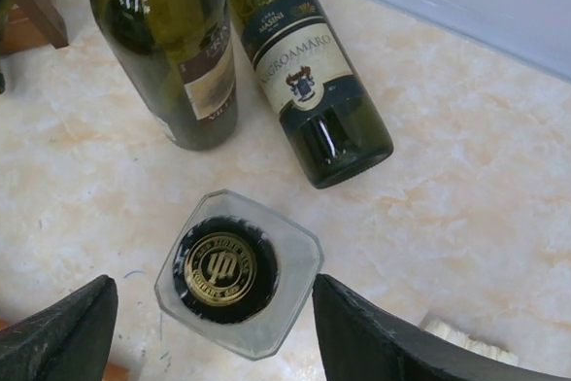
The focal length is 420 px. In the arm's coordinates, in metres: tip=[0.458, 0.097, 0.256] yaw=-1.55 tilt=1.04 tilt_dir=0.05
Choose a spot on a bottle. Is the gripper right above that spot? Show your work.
Bottle: pixel (336, 131)
Where the gripper would land: (215, 282)
Offset right in the image ≈ 0.083 m
Offset up in the image ≈ 0.122 m
Image right, in the arm's axes = (cos(yaw), sin(yaw)) = (cos(-1.55), sin(-1.55)) = (0.021, -1.000)
Image up, in the arm's axes = (-sin(yaw), cos(yaw)) = (1.000, 0.021)
Move = offset right × image right + offset up × image up = 0.083 × (0.021, -1.000) + 0.122 × (1.000, 0.021) = (0.124, -0.080) m
Target = tip + move = (0.458, 0.097) + (0.124, -0.080) = (0.582, 0.017) m
Length of the move = √(0.124² + (-0.080)²) = 0.148 m
Lined up (within 0.02 m)? 0.148 ≥ 0.02, so no
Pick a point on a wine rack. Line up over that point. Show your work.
Wine rack: pixel (33, 29)
Where the gripper would land: (215, 282)
Offset right in the image ≈ -0.191 m
Offset up in the image ≈ 0.249 m
Image right, in the arm's axes = (cos(yaw), sin(yaw)) = (cos(-1.55), sin(-1.55)) = (0.021, -1.000)
Image up, in the arm's axes = (-sin(yaw), cos(yaw)) = (1.000, 0.021)
Move = offset right × image right + offset up × image up = -0.191 × (0.021, -1.000) + 0.249 × (1.000, 0.021) = (0.245, 0.196) m
Target = tip + move = (0.458, 0.097) + (0.245, 0.196) = (0.703, 0.293) m
Length of the move = √(0.245² + 0.196²) = 0.314 m
Already lined up (within 0.02 m)? 0.314 ≥ 0.02, so no
